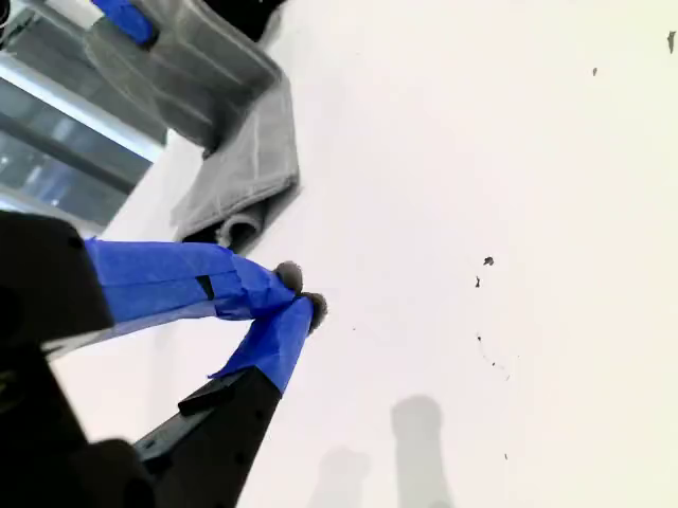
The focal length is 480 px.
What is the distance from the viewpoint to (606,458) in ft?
0.396

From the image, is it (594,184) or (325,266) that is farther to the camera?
(325,266)

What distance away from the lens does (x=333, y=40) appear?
0.390 m

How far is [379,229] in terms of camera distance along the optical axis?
23.1cm

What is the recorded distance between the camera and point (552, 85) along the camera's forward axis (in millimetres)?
191

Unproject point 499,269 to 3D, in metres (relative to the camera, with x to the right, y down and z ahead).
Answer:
(0.055, 0.006, 0.170)

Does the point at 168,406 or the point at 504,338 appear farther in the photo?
the point at 168,406

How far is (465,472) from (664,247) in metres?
0.087

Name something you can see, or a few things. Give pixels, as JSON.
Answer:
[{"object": "towel", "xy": [250, 159]}]

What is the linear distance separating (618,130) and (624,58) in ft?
0.104

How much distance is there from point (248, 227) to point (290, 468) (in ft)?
0.605

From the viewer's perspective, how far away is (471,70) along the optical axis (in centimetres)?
23.5

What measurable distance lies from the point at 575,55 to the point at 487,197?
0.065 metres

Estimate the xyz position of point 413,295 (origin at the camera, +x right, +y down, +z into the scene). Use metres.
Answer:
(0.029, 0.017, 0.195)

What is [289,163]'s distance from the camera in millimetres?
339

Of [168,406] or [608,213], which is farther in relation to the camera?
[168,406]

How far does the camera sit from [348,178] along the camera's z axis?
0.904 feet

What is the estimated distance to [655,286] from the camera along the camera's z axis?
130 millimetres
